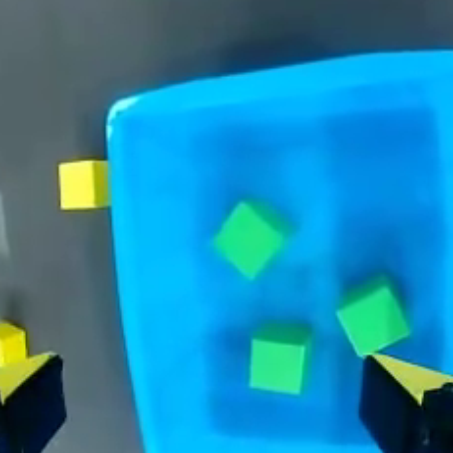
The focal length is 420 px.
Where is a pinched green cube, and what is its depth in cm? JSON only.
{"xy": [255, 230], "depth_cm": 20.9}
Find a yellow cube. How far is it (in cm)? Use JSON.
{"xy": [81, 179], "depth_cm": 25.5}
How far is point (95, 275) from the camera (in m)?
0.295
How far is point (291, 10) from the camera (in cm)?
22.6
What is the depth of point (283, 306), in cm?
24.0
